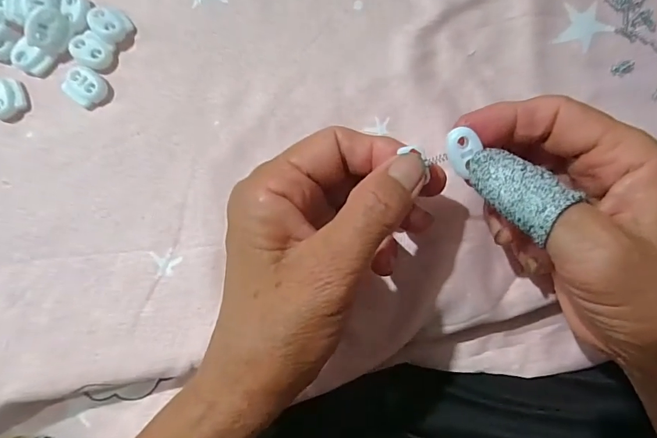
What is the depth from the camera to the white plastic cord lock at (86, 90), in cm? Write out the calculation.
Edge pixels: (66, 73), (107, 101)
True span across the line of sight ≈ 2.7 cm
Span in the image = √((107 − 66)² + (101 − 73)²) = 50 px
Focal length ≈ 420 px
Depth = focal length × true span ÷ span in the image = 420 × 2.7 ÷ 50 = 22.7 cm
